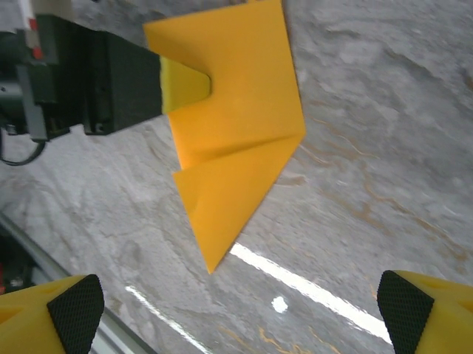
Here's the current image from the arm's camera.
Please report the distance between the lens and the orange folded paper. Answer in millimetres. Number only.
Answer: 212
